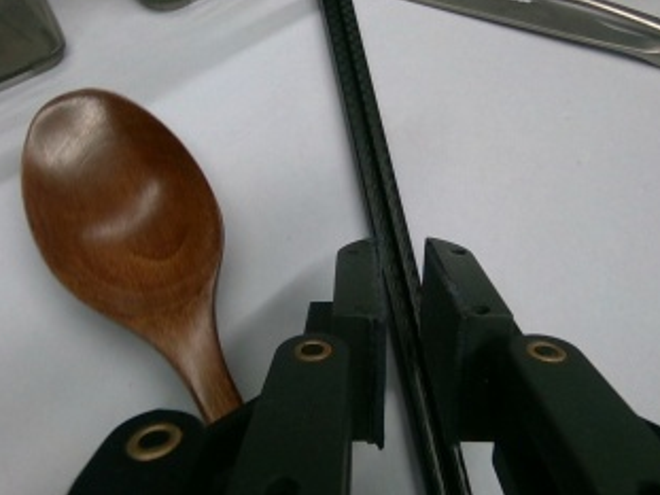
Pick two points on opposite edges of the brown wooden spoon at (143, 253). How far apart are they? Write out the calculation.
Real span: about 4.0 cm
Edge pixels: (91, 306), (210, 187)
Span in the image = sqrt((210 - 91)^2 + (306 - 187)^2) = 168 px
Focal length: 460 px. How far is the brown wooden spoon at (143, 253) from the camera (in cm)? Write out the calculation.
Distance = focal length * real span / span in the image = 460 * 4.0 / 168 = 11.0 cm
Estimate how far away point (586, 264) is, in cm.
14.4
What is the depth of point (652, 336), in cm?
13.6
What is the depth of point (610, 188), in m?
0.161
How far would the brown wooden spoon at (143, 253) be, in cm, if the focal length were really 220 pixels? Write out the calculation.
Distance = focal length * real span / span in the image = 220 * 4.0 / 168 = 5.2 cm
